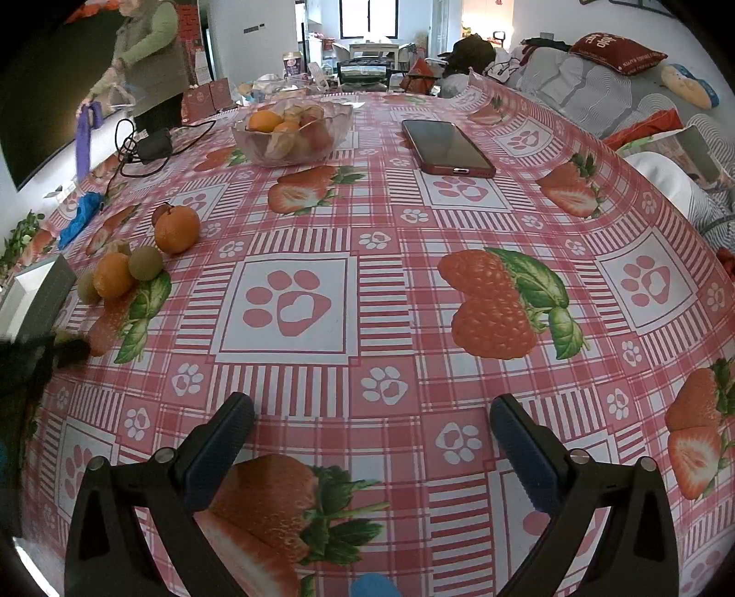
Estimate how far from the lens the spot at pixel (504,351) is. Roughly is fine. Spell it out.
Thirteen centimetres.
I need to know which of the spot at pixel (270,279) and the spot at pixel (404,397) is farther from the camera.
The spot at pixel (270,279).
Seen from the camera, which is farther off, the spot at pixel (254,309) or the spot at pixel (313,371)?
The spot at pixel (254,309).
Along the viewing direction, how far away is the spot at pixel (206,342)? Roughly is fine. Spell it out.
Thirteen centimetres.
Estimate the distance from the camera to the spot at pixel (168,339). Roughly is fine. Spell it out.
Thirteen centimetres.
